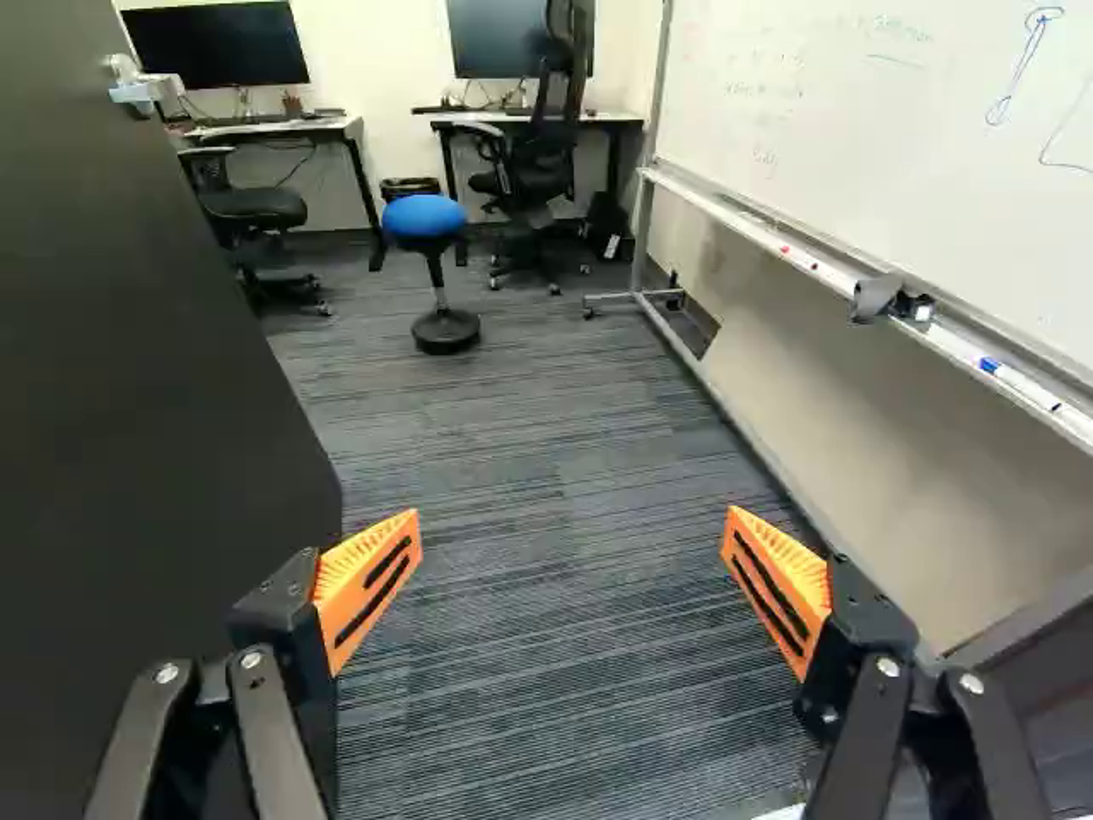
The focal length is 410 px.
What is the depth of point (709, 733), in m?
0.81
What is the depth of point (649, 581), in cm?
105.7
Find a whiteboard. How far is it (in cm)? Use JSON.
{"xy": [916, 128], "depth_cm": 70.4}
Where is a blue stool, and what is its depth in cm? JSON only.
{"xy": [422, 222], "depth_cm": 149.9}
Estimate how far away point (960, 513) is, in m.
0.82
